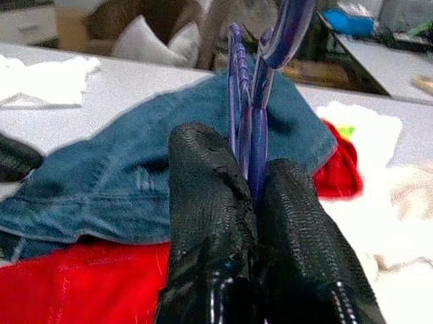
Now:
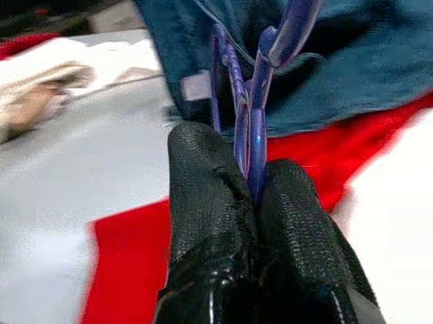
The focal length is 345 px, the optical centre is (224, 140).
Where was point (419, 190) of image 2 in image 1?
hidden
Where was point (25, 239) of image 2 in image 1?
out of view
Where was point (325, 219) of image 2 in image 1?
on the gripper
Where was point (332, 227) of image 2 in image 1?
on the gripper
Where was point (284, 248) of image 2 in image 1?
on the gripper
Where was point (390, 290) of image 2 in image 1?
out of view
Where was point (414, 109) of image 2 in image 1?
hidden
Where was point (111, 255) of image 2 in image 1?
out of view
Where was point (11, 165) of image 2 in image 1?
out of view
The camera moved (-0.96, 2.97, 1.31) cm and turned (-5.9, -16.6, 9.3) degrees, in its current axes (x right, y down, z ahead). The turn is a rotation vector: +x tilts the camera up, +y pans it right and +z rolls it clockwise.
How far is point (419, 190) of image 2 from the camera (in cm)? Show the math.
Same point in image 1: hidden, so can't triangulate
Estimated depth ≈ 17.9 cm
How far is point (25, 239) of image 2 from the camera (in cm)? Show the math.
Same point in image 1: out of view, so can't triangulate
Estimated depth ≈ 29.4 cm
